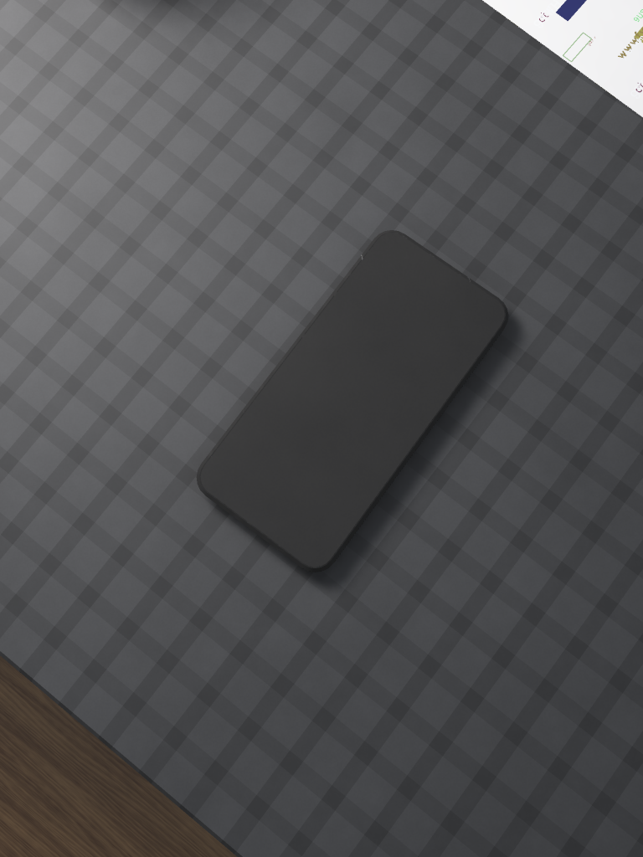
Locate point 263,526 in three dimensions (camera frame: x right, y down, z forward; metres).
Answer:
(-0.024, 0.041, 0.368)

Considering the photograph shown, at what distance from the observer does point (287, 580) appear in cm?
37.2

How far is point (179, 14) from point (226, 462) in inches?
8.65

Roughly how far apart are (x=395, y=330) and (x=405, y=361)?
1.4cm

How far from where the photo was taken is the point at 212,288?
396 millimetres

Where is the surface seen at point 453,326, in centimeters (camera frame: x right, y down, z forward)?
(5.7, -4.4, 38.2)

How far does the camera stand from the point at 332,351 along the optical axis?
15.01 inches

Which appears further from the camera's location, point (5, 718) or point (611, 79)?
point (5, 718)

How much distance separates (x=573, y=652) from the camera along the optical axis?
365 mm

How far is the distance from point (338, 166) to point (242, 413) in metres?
0.126

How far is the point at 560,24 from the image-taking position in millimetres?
417

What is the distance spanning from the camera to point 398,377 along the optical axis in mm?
379

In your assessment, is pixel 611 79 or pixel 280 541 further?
pixel 611 79

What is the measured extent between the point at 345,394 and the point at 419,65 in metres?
0.165

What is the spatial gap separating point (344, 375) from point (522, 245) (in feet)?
0.335

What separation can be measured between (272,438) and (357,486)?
4.2cm

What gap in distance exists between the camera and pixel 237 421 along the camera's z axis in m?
0.376

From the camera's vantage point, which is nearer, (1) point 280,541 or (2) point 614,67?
(1) point 280,541

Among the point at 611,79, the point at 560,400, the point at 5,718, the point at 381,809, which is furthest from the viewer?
the point at 5,718

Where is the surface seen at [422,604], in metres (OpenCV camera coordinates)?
(0.042, 0.074, 0.369)

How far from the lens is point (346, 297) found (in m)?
0.386

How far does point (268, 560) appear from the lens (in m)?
0.373

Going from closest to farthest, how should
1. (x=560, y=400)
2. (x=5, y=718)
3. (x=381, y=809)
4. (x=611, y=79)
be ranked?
(x=381, y=809)
(x=560, y=400)
(x=611, y=79)
(x=5, y=718)
